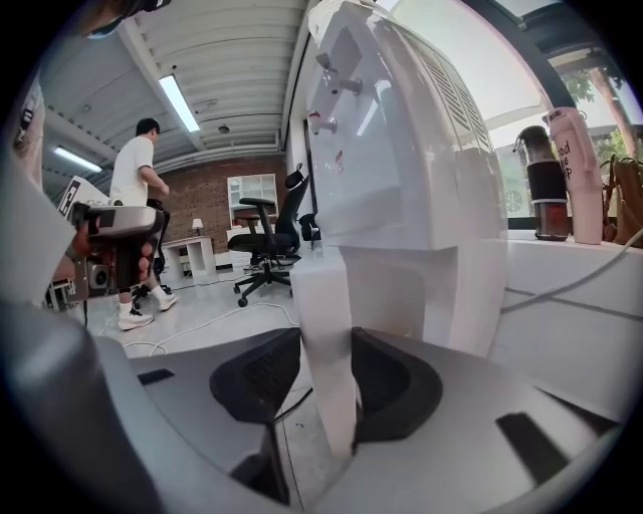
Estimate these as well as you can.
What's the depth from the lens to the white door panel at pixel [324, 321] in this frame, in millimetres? 94 mm.
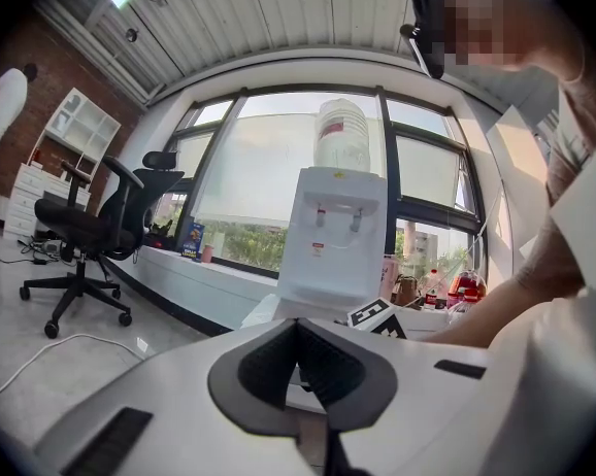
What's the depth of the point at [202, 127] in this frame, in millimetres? 1534 mm.
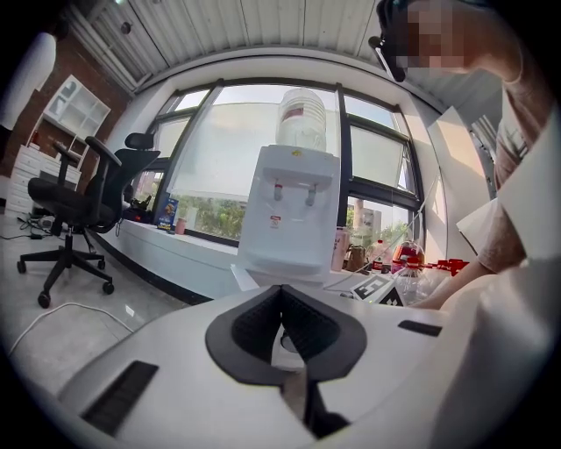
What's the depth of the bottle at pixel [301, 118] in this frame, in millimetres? 500 mm.
